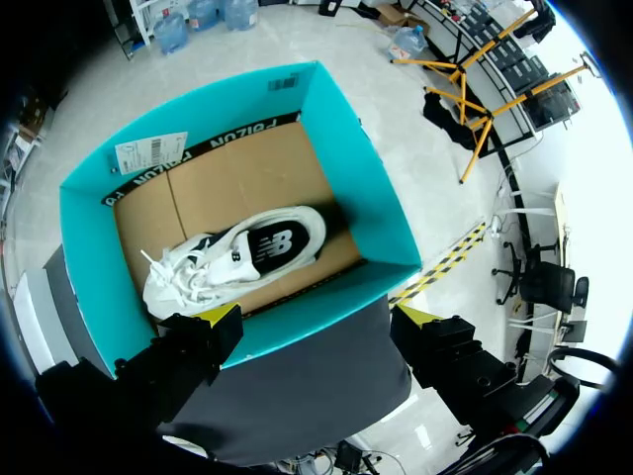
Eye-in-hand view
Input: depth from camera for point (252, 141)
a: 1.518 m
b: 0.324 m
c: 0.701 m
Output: b
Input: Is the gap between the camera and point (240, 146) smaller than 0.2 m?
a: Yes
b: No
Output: b
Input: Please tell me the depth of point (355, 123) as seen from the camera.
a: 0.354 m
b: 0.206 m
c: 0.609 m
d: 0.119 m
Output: b
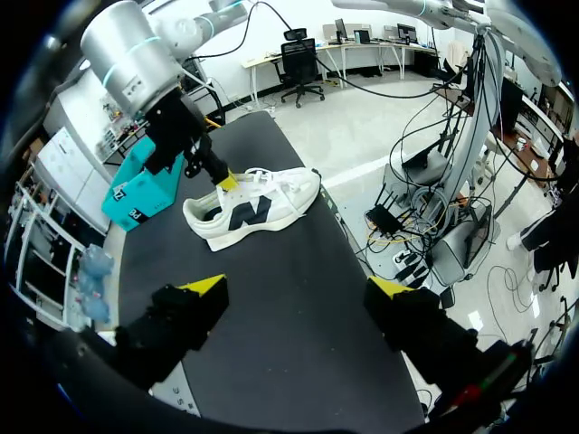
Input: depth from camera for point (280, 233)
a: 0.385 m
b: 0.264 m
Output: a
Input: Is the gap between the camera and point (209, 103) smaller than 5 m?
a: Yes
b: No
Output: a
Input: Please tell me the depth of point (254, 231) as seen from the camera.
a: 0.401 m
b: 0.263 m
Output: a
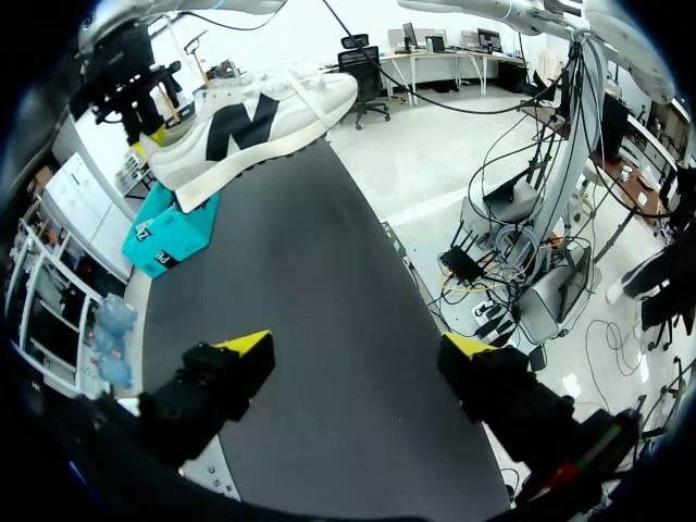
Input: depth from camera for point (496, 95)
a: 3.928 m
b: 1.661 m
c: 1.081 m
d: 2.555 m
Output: d
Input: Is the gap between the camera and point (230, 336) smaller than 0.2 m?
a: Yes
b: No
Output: b
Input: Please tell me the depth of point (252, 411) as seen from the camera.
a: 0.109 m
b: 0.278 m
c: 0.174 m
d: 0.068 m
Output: b
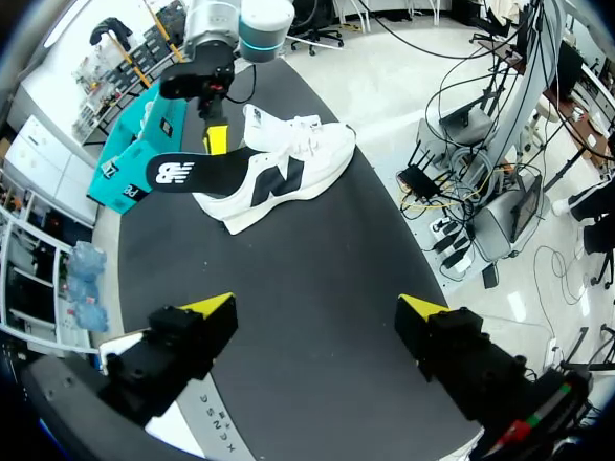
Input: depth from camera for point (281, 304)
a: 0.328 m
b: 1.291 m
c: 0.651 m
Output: a
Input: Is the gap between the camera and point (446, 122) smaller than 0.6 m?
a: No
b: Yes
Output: a
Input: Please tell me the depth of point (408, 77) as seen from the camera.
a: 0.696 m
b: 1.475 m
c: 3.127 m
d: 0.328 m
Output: b
